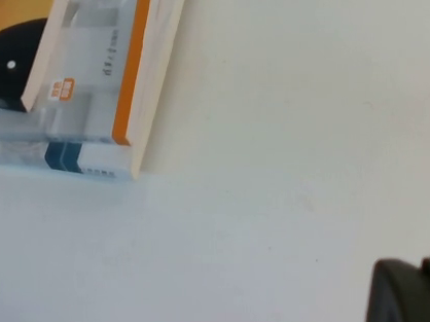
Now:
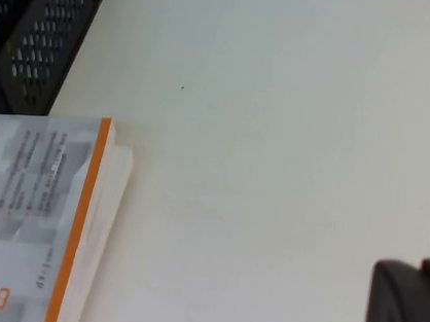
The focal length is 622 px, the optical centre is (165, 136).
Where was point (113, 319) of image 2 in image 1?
[195, 108]
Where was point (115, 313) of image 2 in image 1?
[197, 101]
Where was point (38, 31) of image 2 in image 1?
out of view
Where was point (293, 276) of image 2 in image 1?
[412, 43]
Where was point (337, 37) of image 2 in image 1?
out of view
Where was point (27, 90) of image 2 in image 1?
out of view
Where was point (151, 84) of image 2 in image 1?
out of view
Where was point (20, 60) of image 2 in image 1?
out of view
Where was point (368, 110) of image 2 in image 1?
out of view
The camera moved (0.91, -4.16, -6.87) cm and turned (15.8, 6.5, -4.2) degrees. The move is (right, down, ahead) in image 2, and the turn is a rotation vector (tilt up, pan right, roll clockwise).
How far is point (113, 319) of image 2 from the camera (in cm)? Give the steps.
Match in image 1: (195, 108)
Lens distortion: small
Corrected for the turn = (195, 108) rotated by (-15.8, -6.5, 4.2) degrees = (119, 282)
Parallax in y = 282 - 319 = -37 px
Pixels from centre = 282 - 136 = 146 px
Depth = (focal length · move down - pixels from centre · move ahead) / parallax = (622 · (-4.16) - 146 · (-6.87)) / (-37) = (-2587.52 - (-1003.02)) / (-37) = -1584.5 / (-37) = 42.8 cm
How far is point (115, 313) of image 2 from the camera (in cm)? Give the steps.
Match in image 1: (197, 101)
Lens distortion: small
Corrected for the turn = (197, 101) rotated by (-15.8, -6.5, 4.2) degrees = (122, 275)
Parallax in y = 275 - 313 = -38 px
Pixels from centre = 275 - 136 = 139 px
Depth = (focal length · move down - pixels from centre · move ahead) / parallax = (622 · (-4.16) - 139 · (-6.87)) / (-38) = (-2587.52 - (-954.93)) / (-38) = -1632.59 / (-38) = 43.0 cm
